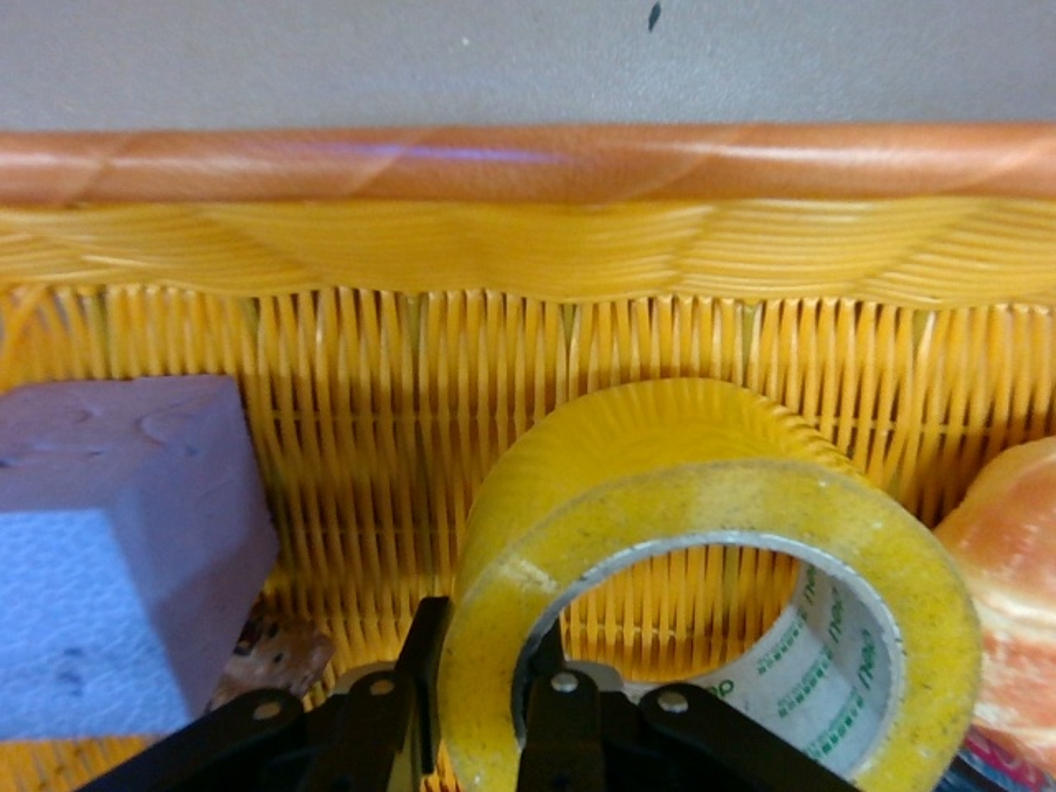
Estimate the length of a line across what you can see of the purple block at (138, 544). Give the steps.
Real size ≈ 8.3 cm
Edges: (138, 380), (138, 733)
Size in the image = 733 - 380 = 353 px
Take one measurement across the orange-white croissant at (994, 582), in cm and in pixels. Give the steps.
Real size ≈ 7.2 cm
Edges: (994, 459), (994, 741)
Size in the image = 741 - 459 = 282 px
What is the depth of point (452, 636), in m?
0.120
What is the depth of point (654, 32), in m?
0.149
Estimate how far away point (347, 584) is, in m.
0.194
